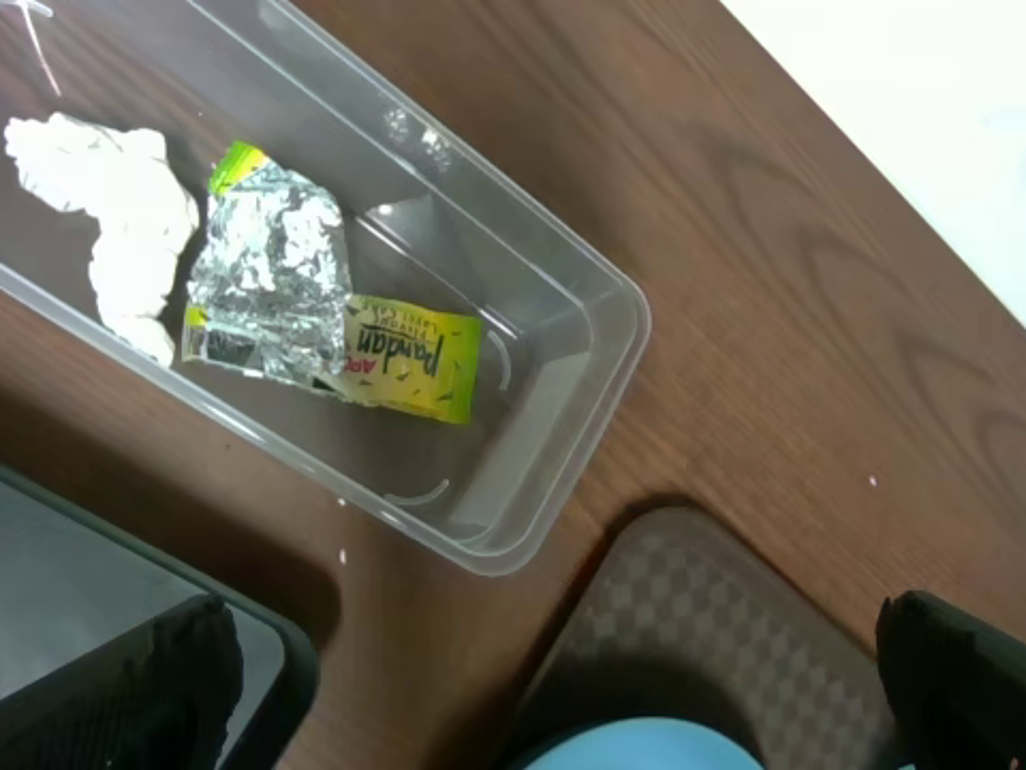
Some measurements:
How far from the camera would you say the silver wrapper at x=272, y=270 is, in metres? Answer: Close to 0.290 m.
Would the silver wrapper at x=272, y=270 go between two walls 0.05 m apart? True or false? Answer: False.
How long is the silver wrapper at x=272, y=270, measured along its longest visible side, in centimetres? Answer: My estimate is 8.6 cm.
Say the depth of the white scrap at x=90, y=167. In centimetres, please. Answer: The camera is 26.2 cm from the white scrap at x=90, y=167.
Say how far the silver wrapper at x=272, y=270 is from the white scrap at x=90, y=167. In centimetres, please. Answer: They're about 7.4 cm apart.
